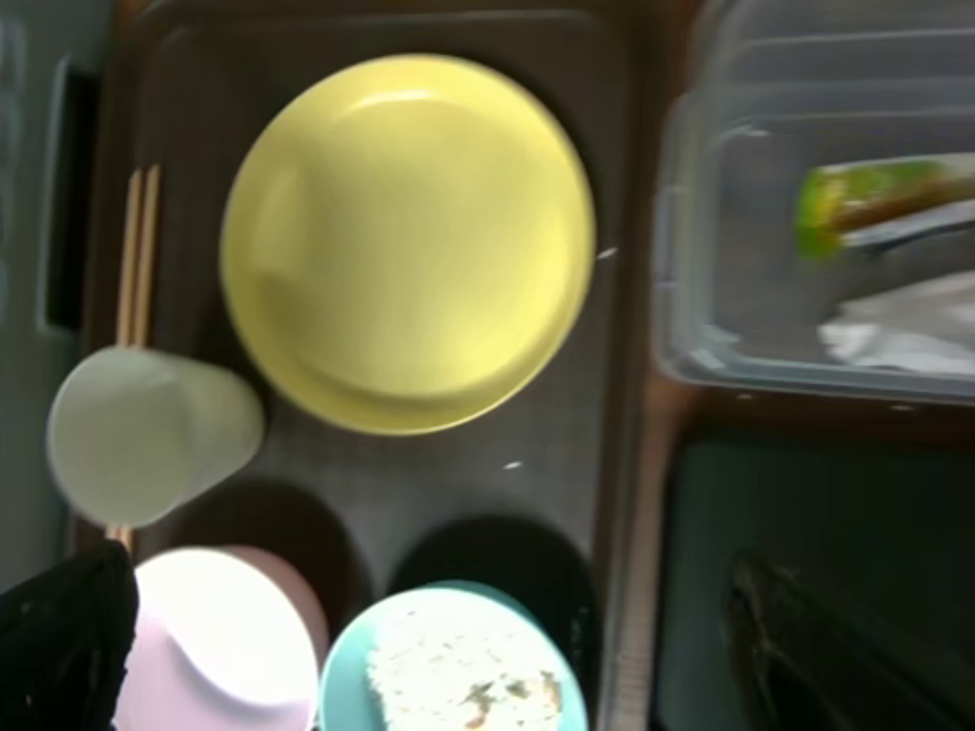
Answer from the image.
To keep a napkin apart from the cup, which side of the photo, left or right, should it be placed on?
right
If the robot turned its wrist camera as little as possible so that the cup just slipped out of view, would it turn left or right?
right
